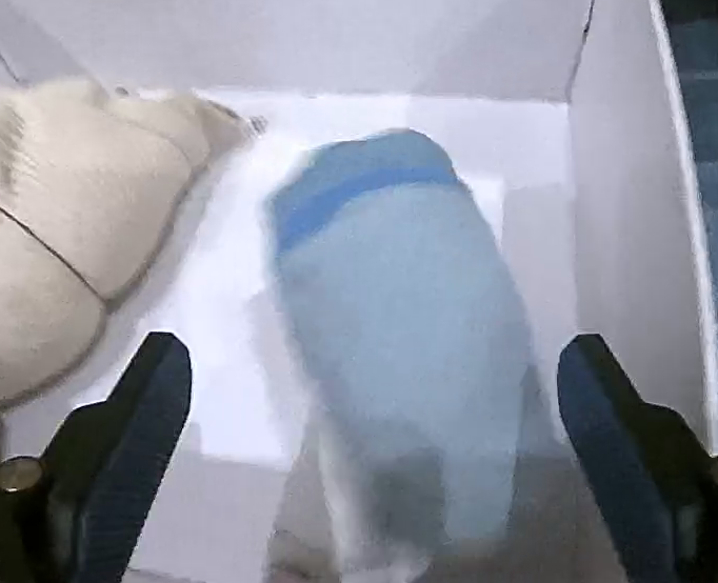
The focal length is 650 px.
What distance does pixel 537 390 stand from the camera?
0.219m

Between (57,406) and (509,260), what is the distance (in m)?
0.189

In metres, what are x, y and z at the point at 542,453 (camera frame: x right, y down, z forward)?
(0.061, 0.056, 0.210)

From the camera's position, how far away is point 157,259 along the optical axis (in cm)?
26.3

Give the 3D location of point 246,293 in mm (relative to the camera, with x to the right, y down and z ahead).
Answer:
(-44, 1, 254)

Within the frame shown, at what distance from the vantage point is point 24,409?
239 millimetres

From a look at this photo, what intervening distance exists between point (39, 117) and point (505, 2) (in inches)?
7.26

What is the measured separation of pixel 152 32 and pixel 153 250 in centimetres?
10.3

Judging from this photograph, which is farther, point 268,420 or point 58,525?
point 268,420

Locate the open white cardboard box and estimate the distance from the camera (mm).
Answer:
(640, 135), 166 mm

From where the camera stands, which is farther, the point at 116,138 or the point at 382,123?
the point at 382,123

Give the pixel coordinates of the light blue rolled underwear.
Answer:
[409, 303]

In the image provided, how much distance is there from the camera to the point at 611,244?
0.196 meters

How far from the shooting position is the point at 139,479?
0.300ft

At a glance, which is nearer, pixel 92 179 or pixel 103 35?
pixel 92 179

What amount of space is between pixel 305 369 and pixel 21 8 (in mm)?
213

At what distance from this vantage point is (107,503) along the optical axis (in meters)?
0.080

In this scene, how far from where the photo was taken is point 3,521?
0.230ft

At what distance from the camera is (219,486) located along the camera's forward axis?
22.4 cm
